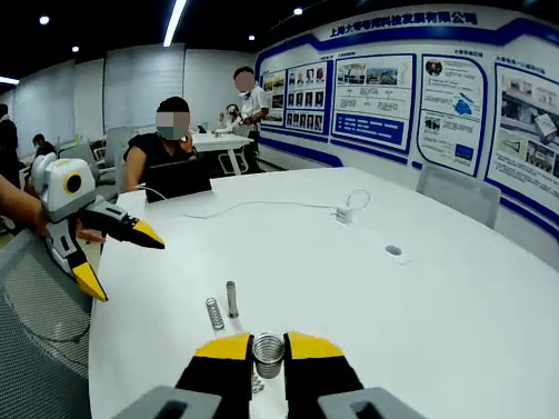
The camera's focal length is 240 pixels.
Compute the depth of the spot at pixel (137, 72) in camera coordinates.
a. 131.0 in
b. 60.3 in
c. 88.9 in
a.
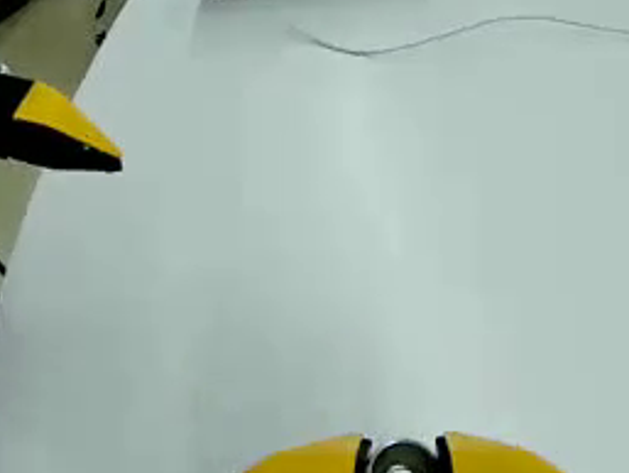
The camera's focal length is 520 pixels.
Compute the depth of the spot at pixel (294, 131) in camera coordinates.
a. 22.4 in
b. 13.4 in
b.
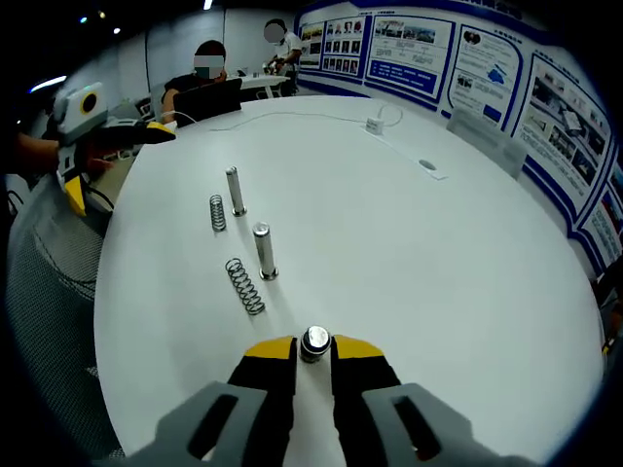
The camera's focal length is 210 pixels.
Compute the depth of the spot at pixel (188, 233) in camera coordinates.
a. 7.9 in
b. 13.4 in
a.
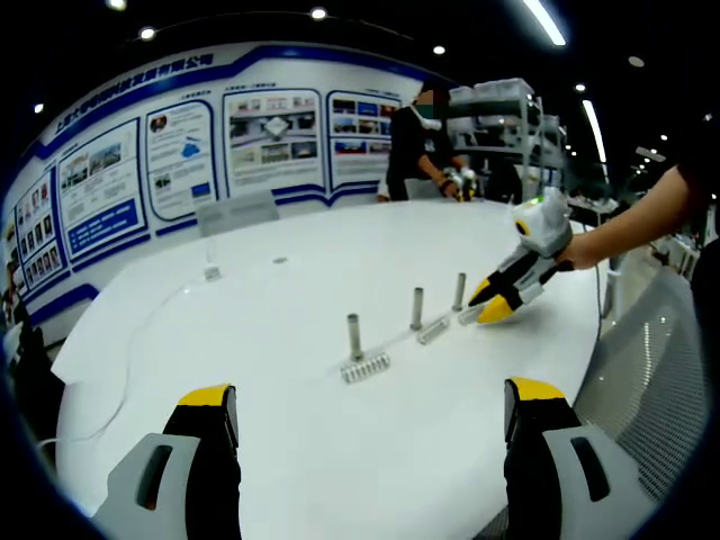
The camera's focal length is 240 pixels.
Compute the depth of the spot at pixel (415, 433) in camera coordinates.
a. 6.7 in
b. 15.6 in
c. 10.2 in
a.
